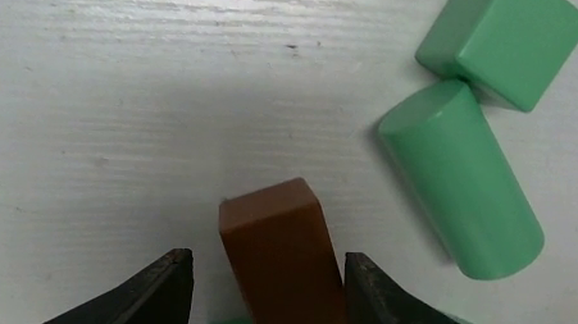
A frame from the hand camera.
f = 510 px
Based on the photo, which is closer to the gripper's fingertips: the green block at (x=505, y=33) or the brown block at (x=274, y=236)? Answer: the brown block
For the green cylinder to end up at the brown block at (x=274, y=236), does it shift right or left? Answer: left
The green cylinder is the goal: which vertical direction on screen gets the brown block at (x=274, y=236) there? Answer: up
